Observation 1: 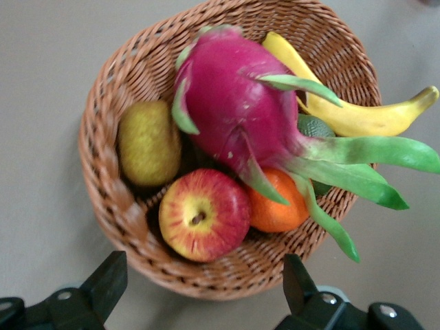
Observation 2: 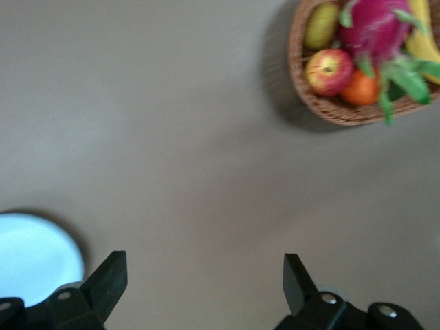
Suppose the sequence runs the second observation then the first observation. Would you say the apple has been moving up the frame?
no

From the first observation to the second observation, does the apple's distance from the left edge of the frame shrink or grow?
grow

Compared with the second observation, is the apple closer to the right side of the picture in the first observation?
no

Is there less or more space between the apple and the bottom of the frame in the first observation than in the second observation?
less

